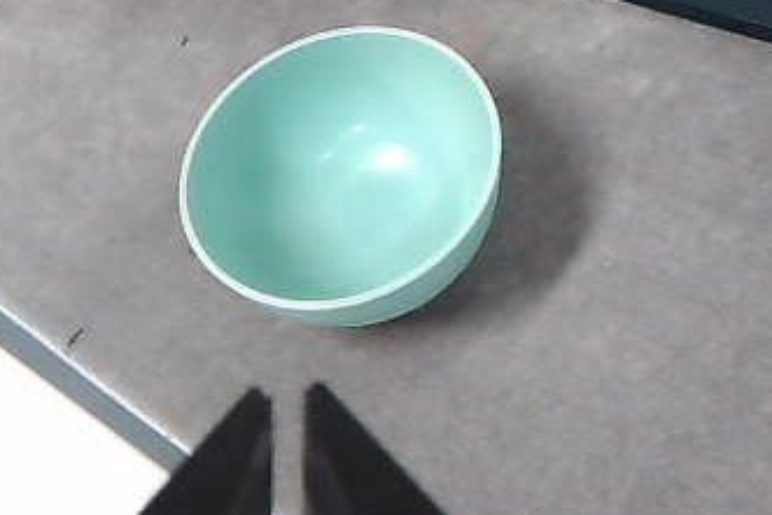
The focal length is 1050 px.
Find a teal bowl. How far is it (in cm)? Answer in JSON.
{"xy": [344, 166], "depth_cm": 42.3}
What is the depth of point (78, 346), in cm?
43.6
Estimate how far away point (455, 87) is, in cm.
38.7
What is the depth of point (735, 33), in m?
0.41
